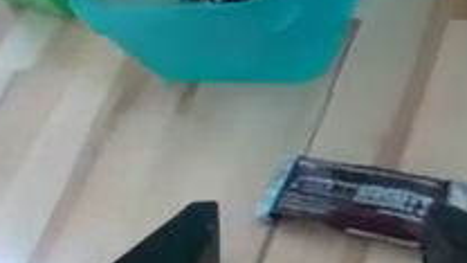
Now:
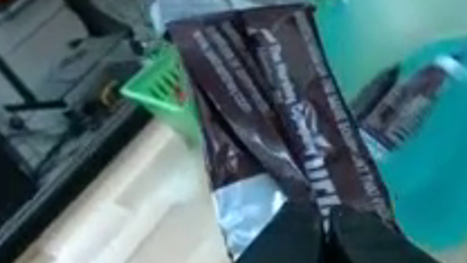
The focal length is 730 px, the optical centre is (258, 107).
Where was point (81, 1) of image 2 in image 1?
out of view
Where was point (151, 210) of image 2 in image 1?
out of view
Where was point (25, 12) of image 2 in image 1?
out of view
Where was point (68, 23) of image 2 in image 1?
out of view
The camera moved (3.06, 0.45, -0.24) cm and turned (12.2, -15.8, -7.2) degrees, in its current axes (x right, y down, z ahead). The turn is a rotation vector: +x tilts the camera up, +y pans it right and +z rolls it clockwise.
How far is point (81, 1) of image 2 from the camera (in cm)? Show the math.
In image 1: out of view, so can't triangulate
Depth by eye ≈ 379.6 cm
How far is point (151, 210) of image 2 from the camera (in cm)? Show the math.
In image 1: out of view, so can't triangulate
Depth by eye ≈ 50.1 cm
